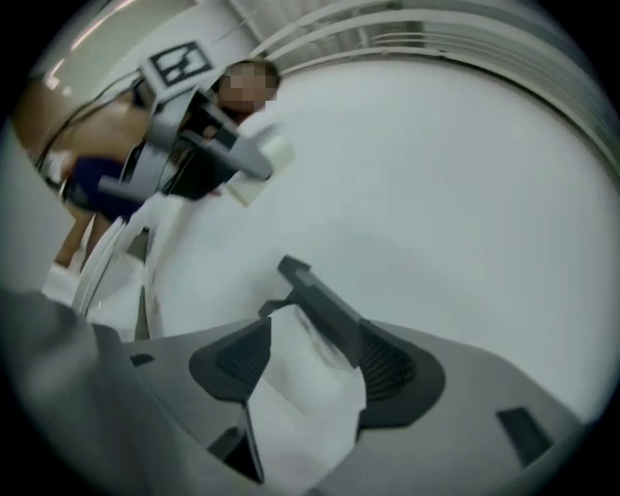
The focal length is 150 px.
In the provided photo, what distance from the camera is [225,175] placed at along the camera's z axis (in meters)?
0.136

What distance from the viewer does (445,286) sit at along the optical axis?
162mm

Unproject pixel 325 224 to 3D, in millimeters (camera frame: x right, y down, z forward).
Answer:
(26, -44, 274)

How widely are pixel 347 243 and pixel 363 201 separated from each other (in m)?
0.088

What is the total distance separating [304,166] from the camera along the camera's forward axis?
36.1cm

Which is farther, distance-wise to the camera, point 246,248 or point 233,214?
point 233,214

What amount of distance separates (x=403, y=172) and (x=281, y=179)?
0.304 m

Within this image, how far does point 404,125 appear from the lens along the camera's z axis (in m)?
0.275

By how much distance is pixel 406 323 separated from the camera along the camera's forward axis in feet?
0.562

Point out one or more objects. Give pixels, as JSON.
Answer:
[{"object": "new roll", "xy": [304, 388]}]

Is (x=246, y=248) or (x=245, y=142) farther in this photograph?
(x=246, y=248)

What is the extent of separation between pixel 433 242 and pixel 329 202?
7.82 inches

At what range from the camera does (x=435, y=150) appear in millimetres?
223

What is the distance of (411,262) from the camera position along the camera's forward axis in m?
0.194

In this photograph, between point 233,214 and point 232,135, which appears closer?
point 232,135

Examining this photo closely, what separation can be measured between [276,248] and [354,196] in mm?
191

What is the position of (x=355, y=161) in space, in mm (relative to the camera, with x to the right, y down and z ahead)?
(97, -196, 296)

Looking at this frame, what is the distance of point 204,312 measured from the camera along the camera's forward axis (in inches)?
13.24
